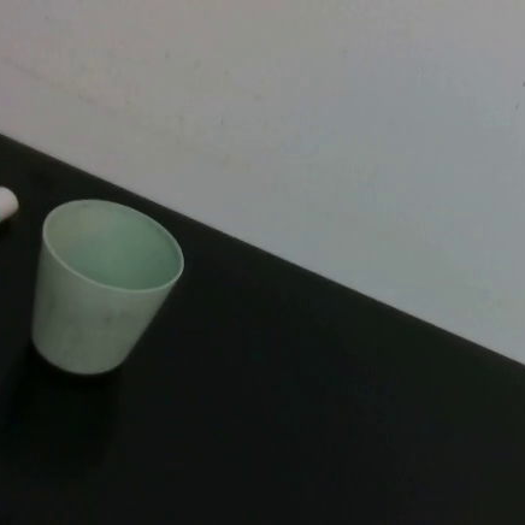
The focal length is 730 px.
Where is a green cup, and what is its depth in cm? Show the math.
Location: (110, 264)
Endpoints: (97, 372), (118, 205)
Size in pixels = √((118 - 97)² + (372 - 205)²) = 168 px
Actual size ≈ 10.4 cm
Distance from the camera = focal length × actual size / size in pixels = 730 × 10.4 / 168 = 45.2 cm
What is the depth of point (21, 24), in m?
0.55
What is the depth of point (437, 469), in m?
0.55
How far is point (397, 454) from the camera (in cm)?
53.5
